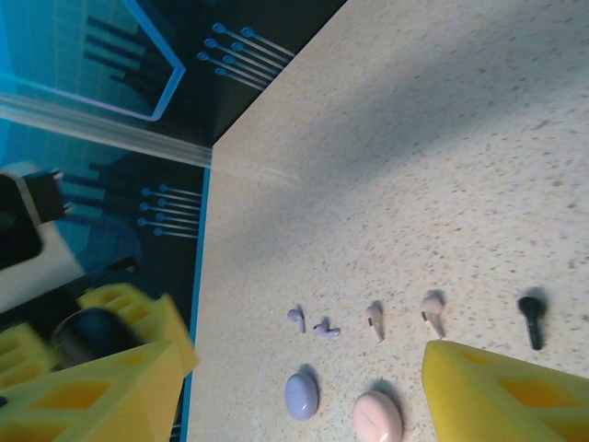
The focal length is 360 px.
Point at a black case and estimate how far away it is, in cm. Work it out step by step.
Pixel: (87, 331)
Endpoints: (52, 345), (125, 323)
Size in pixels = sqrt((125 - 52)^2 + (345 - 323)^2) = 76 px
Physical size: about 2.3 cm
Distance from the camera = focal length * physical size / size in pixels = 360 * 2.3 / 76 = 10.9 cm
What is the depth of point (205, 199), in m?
0.919
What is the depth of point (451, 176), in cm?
30.0
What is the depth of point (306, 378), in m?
0.404
